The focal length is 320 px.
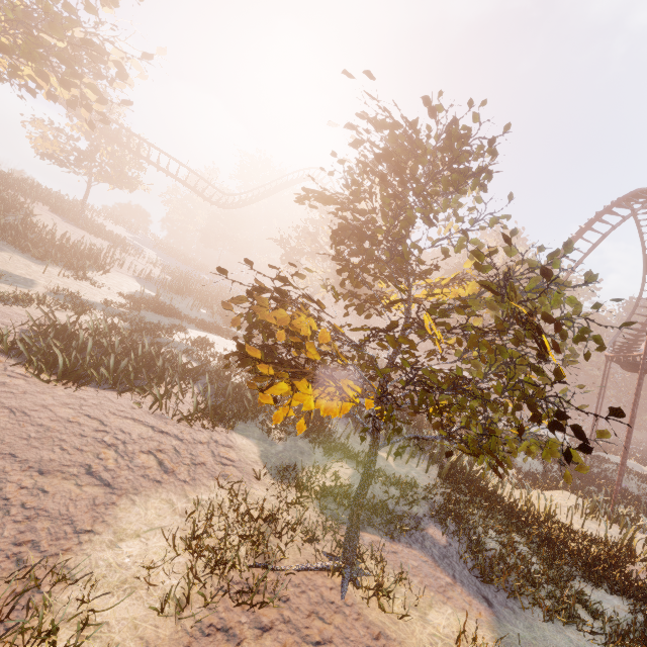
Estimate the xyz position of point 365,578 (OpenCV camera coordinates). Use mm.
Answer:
(739, 4497, 5699)

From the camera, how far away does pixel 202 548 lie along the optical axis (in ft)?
17.4

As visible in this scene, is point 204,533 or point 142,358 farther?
point 142,358

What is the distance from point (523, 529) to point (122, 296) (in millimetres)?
22299

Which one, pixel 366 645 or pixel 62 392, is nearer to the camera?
pixel 366 645

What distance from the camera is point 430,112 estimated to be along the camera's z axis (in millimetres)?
4809

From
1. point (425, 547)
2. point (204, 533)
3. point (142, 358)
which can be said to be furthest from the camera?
point (142, 358)

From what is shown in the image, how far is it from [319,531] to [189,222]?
230 ft

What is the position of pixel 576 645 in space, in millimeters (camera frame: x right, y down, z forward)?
(4391, 5583, 5609)

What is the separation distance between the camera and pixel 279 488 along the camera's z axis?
7613mm

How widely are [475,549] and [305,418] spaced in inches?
256

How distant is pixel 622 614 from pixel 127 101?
25.9 m

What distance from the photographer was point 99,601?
399cm

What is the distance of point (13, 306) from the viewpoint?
11438mm

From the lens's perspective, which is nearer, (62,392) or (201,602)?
(201,602)

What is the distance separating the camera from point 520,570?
24.6 ft

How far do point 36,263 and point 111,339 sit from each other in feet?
35.9

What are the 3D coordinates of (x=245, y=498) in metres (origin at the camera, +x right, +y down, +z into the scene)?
(-1.61, 3.60, 6.65)

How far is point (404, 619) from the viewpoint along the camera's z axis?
16.9 ft

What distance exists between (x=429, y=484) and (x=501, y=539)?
87.8 inches

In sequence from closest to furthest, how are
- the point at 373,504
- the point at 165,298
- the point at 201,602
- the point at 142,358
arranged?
the point at 201,602 < the point at 373,504 < the point at 142,358 < the point at 165,298

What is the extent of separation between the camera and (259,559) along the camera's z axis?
550 cm

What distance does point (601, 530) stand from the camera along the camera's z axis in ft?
44.1
